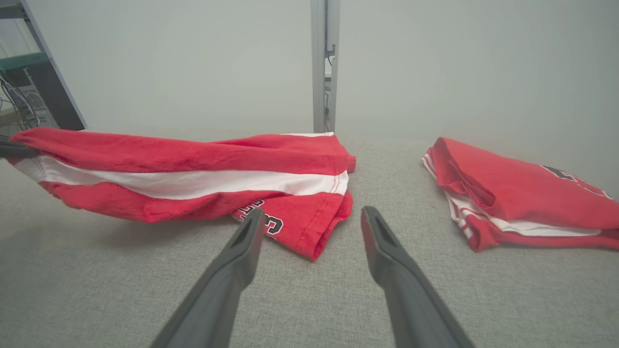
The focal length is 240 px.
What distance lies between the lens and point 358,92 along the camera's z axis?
26.97 inches

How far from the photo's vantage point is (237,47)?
67.8cm

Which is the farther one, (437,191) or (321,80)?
(321,80)

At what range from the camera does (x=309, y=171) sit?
0.277 metres

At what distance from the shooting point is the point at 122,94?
2.739 ft

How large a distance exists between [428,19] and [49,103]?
172.7 centimetres

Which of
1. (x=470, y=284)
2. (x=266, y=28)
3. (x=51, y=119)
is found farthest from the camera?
(x=51, y=119)

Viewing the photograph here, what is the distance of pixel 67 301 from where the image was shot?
19.2cm

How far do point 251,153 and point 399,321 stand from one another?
0.216 m

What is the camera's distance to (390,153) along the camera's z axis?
0.383 meters

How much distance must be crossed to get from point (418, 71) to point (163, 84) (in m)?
0.790

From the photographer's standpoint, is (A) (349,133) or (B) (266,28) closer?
(B) (266,28)

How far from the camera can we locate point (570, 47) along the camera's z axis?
51.6cm

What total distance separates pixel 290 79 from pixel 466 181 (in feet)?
1.952

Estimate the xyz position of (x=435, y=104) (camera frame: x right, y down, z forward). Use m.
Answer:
(0.351, -0.247, 0.658)

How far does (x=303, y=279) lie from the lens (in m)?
0.198

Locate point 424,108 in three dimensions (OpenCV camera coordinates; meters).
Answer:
(0.325, -0.242, 0.670)
